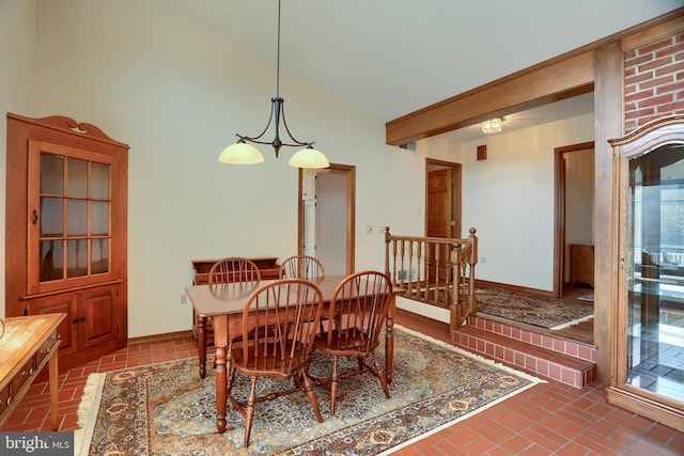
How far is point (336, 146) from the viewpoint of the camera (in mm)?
4836

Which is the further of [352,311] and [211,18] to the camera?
[211,18]

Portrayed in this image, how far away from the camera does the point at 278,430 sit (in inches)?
79.7

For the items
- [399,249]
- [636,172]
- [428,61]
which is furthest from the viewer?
[399,249]

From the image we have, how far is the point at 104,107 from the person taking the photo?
134 inches

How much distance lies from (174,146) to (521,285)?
5.29m

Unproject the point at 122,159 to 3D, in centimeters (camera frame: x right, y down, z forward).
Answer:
(-219, -68, 333)

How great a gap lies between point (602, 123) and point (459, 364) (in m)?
2.33

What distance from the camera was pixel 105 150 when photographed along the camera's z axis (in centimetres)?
317

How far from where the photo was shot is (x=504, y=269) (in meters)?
5.57

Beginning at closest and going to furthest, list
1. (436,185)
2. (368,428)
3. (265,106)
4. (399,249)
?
1. (368,428)
2. (265,106)
3. (399,249)
4. (436,185)

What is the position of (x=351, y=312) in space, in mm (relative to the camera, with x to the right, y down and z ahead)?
(65, 608, 2412)

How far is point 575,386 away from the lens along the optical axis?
2613 millimetres

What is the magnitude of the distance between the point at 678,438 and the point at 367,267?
142 inches

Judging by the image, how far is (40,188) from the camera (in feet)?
8.78

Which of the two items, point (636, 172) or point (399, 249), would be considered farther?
point (399, 249)

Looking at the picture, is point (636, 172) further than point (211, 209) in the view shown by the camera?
No

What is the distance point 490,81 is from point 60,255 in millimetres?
4362

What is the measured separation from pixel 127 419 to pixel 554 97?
13.8 ft

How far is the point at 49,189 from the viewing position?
9.12 ft

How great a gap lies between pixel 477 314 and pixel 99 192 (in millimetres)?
4039

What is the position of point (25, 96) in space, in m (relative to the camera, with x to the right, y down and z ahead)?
(-2.63, -1.09, 2.78)

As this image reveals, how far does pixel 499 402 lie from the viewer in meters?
2.39
